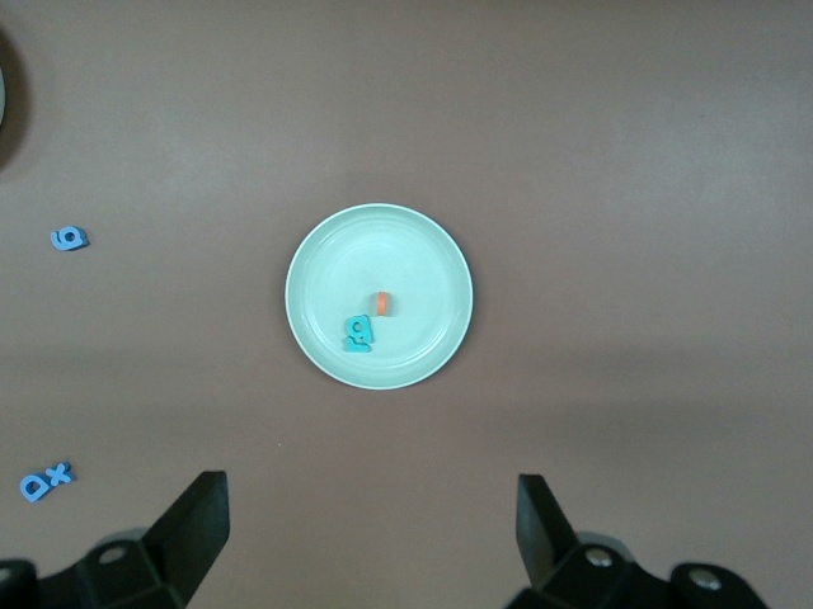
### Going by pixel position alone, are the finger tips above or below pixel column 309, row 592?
above

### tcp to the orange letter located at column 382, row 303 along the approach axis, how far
about 0.374 meters

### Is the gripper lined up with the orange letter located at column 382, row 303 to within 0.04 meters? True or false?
true

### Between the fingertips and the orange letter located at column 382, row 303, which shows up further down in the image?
the fingertips

